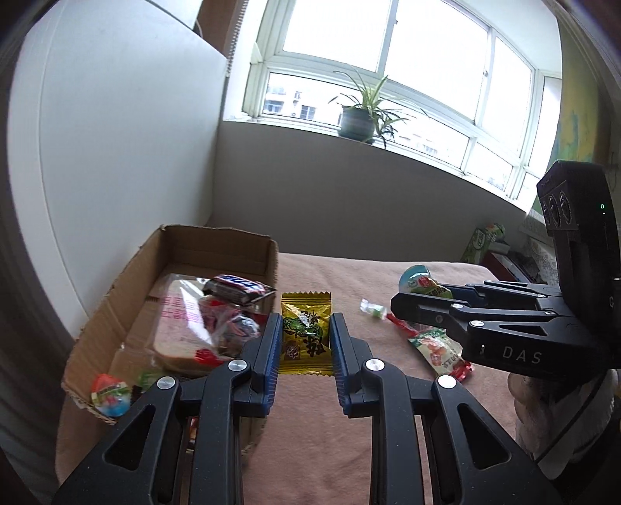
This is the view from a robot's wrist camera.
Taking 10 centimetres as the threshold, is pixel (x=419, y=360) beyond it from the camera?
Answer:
yes
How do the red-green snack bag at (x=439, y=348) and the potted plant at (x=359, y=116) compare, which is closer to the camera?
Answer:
the red-green snack bag
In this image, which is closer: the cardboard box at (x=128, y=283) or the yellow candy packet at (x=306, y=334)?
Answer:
the yellow candy packet
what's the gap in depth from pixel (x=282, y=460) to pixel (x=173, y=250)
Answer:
16.0 centimetres
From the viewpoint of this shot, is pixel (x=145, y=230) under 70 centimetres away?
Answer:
yes
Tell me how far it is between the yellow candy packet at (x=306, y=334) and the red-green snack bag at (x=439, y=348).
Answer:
24.8 centimetres
